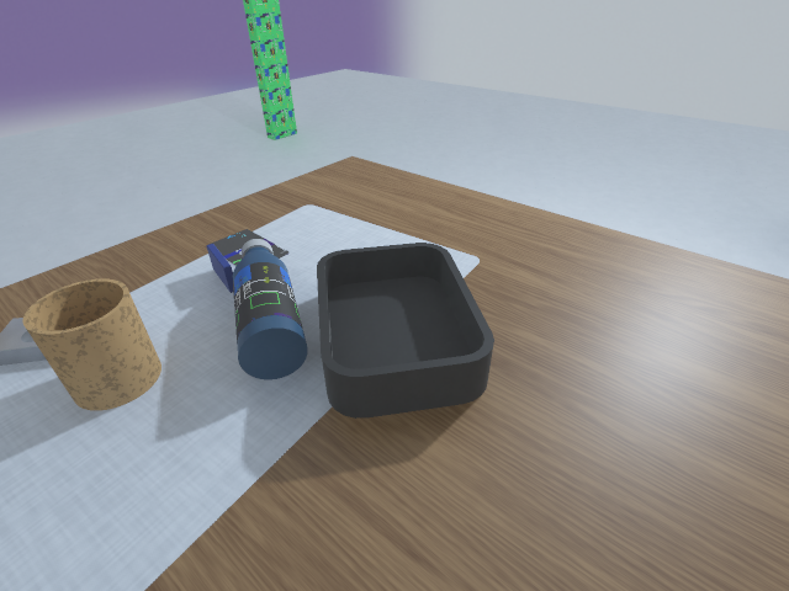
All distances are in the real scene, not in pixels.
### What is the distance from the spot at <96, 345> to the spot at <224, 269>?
0.142 m.

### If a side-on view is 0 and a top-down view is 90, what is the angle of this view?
36 degrees.

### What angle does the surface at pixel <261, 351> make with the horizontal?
90 degrees.

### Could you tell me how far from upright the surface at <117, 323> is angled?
0 degrees.

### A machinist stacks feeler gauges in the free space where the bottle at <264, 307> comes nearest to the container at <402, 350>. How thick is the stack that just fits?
0.011 m.

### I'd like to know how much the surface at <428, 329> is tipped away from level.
0 degrees.

